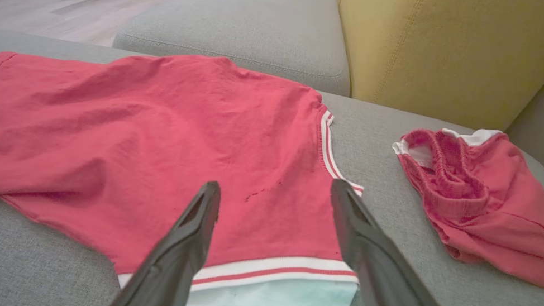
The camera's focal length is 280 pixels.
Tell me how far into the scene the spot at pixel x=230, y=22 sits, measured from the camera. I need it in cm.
67.0 centimeters

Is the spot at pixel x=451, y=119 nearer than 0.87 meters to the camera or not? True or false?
true

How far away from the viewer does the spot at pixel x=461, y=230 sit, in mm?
226 millimeters

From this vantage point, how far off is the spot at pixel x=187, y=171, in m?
0.239 meters

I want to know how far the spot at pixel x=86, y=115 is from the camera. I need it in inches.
10.6 inches

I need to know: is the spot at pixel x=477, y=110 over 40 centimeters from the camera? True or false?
true

